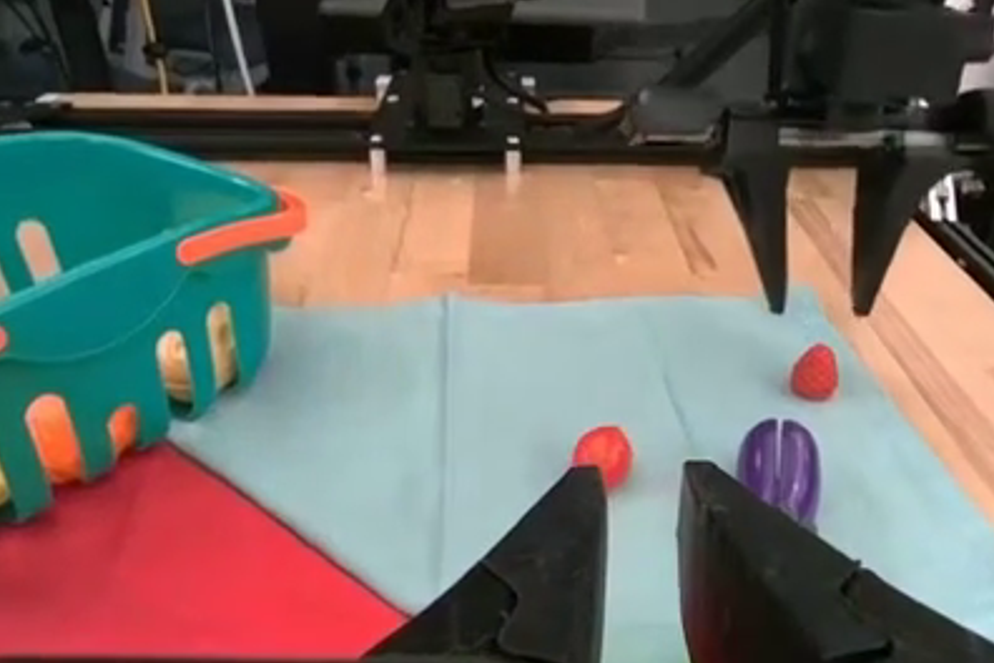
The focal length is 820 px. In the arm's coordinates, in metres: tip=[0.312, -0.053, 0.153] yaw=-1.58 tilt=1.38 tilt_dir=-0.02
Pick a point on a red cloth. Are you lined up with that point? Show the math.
Red cloth: at (207, 583)
Going straight down, the gripper lands: below the image
Gap right in the image ≈ -0.129 m
Gap up in the image ≈ 0.123 m
Image right, in the arm's axes = (cos(yaw), sin(yaw)) = (cos(-1.58), sin(-1.58)) = (-0.009, -1.000)
Image up, in the arm's axes = (-sin(yaw), cos(yaw)) = (1.000, -0.009)
Move = gap right * image right + gap up * image up = -0.129 * (-0.009, -1.000) + 0.123 * (1.000, -0.009) = (0.124, 0.128) m
New position = tip + move = (0.312, -0.053) + (0.124, 0.128) = (0.436, 0.075) m
Length of the move = sqrt(0.124^2 + 0.128^2) = 0.178 m
Lined up (within 0.02 m)? 0.178 >= 0.02, so no
